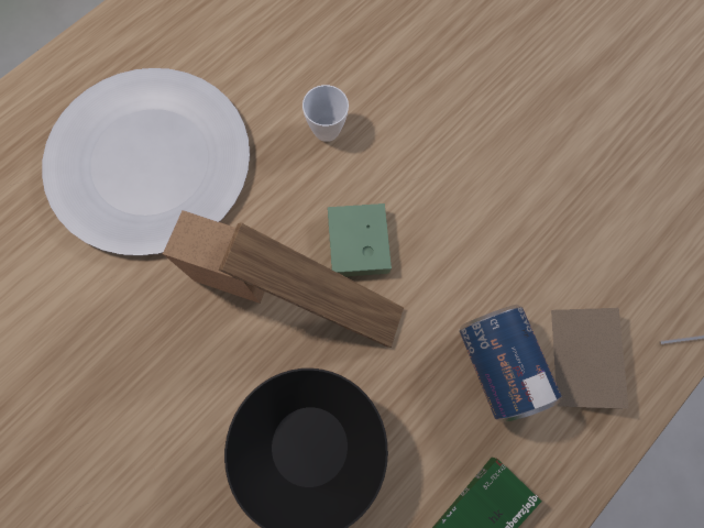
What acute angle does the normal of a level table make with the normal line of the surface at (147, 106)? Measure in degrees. 14
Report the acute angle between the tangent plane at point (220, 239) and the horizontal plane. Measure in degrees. 0
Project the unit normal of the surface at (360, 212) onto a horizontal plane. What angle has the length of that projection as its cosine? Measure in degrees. 90
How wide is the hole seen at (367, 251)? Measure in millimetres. 13
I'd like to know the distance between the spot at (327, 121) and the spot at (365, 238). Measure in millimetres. 174
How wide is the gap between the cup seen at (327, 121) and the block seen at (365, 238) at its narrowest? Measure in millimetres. 92
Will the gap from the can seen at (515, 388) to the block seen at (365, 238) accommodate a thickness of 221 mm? No
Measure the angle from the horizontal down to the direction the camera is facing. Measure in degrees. 75
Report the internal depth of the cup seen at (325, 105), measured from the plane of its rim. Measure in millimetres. 55
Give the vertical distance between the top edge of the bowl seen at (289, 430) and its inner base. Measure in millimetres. 58
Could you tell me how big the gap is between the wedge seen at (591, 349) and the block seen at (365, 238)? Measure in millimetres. 198
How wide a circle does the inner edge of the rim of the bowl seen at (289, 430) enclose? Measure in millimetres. 158
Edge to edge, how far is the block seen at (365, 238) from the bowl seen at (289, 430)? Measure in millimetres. 121
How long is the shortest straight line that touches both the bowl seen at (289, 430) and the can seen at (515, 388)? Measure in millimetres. 119
